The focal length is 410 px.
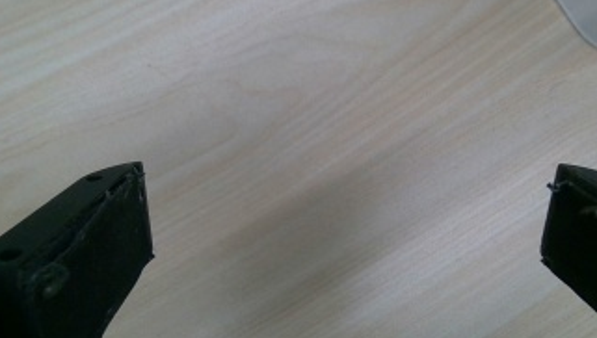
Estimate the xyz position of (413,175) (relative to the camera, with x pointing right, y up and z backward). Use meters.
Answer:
(0.049, -0.003, -0.170)

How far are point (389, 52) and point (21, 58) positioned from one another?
0.509 ft

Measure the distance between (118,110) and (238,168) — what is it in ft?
0.182

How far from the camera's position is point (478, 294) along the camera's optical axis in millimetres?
167

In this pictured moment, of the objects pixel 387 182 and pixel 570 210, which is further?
pixel 387 182

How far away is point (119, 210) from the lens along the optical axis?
8.1cm

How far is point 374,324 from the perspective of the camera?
0.164m

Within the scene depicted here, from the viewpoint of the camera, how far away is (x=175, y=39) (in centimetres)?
17.1

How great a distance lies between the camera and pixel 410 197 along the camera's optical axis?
169 mm

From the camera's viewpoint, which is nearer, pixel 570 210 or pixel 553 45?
pixel 570 210

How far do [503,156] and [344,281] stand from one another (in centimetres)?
8.7

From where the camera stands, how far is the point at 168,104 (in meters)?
0.169

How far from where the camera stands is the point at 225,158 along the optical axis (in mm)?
167

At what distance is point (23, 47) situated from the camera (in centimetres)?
16.9

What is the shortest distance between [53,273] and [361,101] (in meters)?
0.134

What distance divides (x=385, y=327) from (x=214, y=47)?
13.6cm

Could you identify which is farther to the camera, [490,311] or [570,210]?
[490,311]

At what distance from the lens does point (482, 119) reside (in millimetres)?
173

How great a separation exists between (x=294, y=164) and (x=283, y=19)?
64 millimetres

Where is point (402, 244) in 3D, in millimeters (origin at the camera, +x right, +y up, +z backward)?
(43, -31, -167)

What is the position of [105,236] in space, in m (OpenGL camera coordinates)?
(-0.036, -0.013, -0.076)
